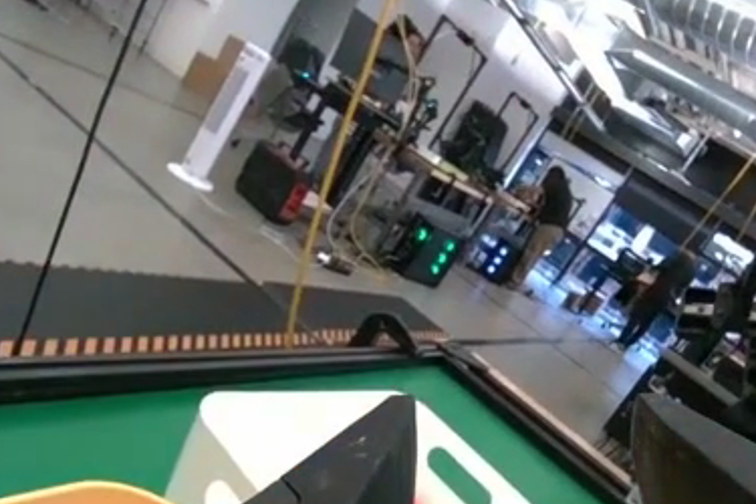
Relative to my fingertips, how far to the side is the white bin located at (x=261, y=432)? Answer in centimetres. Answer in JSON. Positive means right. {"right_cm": -11.7}
